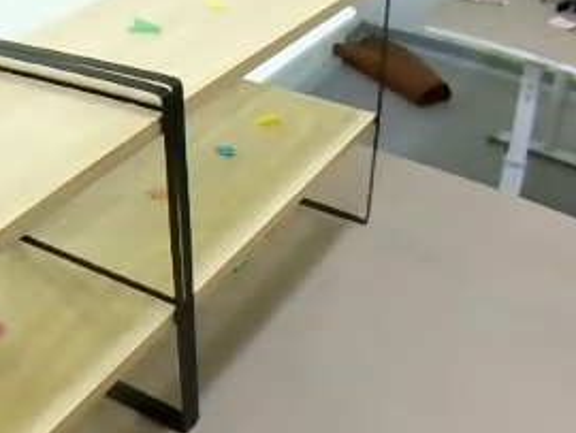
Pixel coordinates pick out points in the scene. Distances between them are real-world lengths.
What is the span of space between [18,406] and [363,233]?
1.871 ft

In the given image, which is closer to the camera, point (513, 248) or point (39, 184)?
point (39, 184)

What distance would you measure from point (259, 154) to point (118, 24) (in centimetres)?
23.4

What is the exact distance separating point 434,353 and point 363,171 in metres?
0.367

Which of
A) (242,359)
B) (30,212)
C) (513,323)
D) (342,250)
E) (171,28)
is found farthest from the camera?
(342,250)

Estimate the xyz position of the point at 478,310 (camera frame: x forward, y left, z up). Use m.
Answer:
(0.893, -0.226, -0.104)

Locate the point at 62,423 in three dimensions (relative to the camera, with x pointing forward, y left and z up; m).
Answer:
(0.521, 0.159, -0.146)

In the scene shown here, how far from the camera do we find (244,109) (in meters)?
0.923

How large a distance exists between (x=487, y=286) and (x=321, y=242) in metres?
0.215

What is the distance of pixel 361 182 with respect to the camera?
1.100 meters

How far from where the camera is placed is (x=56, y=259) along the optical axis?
0.677 metres

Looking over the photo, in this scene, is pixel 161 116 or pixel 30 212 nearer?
pixel 30 212

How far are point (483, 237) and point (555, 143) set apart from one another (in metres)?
2.307

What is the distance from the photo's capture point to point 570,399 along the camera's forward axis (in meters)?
0.786

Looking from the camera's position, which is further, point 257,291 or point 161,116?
point 257,291

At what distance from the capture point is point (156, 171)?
0.805 m

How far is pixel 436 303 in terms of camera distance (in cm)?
89.7

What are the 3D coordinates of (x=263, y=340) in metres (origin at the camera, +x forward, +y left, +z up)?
(0.831, 0.025, -0.133)

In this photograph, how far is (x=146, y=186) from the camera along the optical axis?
2.564 feet

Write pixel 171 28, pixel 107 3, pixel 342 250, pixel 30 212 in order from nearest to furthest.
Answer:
1. pixel 30 212
2. pixel 171 28
3. pixel 107 3
4. pixel 342 250

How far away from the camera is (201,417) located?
738 millimetres

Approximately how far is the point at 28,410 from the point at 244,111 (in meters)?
0.496

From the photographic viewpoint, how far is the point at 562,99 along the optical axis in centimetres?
345.2
